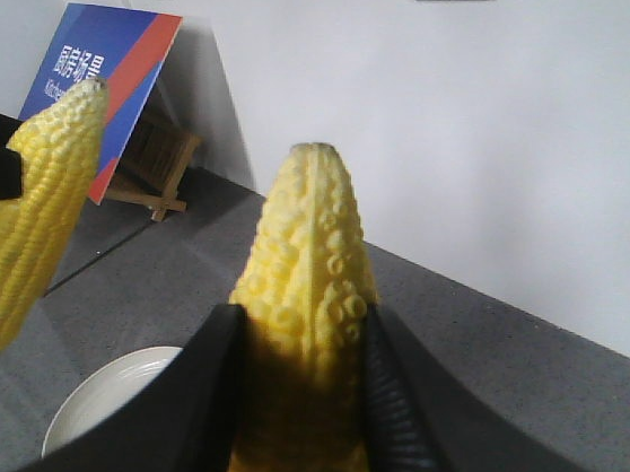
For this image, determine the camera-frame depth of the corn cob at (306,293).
Approximately 4 in
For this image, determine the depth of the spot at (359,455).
Approximately 4 in
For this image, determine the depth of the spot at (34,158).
Approximately 10 in
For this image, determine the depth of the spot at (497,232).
Approximately 25 in
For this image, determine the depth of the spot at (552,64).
Approximately 18 in
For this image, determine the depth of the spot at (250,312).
Approximately 4 in
